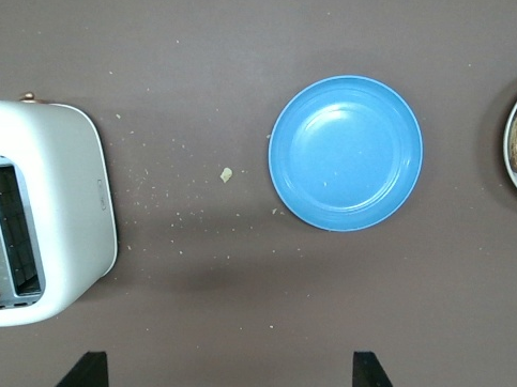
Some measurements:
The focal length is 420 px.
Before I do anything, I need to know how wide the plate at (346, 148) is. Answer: 0.197 m
